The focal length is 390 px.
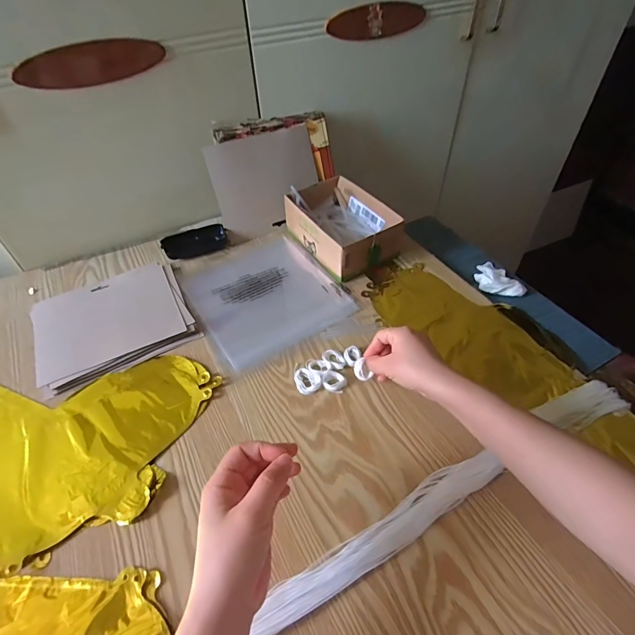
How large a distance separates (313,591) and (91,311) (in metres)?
0.488

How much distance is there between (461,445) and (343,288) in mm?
288

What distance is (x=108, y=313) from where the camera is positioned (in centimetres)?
58.6

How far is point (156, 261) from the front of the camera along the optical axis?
66.4cm

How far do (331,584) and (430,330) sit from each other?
0.330m

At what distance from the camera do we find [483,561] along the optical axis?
0.359m

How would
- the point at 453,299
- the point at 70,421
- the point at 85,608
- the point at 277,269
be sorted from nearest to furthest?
the point at 85,608
the point at 70,421
the point at 453,299
the point at 277,269

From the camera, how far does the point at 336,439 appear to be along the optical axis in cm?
44.3

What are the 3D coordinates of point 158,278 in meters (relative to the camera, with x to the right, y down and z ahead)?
(-0.260, -0.063, 0.630)

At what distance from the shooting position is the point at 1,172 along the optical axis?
0.569 metres

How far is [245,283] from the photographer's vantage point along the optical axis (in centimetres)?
63.0

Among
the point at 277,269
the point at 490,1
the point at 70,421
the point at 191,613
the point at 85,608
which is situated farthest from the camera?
the point at 490,1

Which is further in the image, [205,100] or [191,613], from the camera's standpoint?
[205,100]

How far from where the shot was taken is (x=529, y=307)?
1.959 ft

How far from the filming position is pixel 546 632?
32.3 cm

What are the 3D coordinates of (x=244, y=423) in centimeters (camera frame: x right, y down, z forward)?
(-8.7, 12.6, 46.0)

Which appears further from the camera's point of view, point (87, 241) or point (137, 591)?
point (87, 241)

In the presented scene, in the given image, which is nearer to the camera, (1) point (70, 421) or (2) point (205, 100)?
(1) point (70, 421)

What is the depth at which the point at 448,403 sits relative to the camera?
39.4cm

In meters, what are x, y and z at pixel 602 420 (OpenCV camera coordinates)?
(0.333, 0.120, 0.451)

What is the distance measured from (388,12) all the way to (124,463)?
0.807 meters

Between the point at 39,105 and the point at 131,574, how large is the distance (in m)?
0.628

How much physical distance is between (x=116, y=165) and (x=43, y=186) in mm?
113
